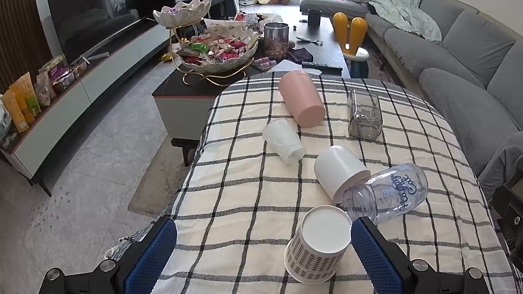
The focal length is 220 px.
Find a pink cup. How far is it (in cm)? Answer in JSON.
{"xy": [301, 98], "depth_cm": 39.6}
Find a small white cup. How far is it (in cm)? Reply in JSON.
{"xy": [284, 140], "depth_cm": 34.6}
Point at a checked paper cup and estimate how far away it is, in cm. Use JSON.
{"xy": [317, 250], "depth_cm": 18.3}
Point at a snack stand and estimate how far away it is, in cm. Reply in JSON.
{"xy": [215, 54], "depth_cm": 67.6}
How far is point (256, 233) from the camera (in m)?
0.29
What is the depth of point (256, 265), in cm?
25.7
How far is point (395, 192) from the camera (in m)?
0.25
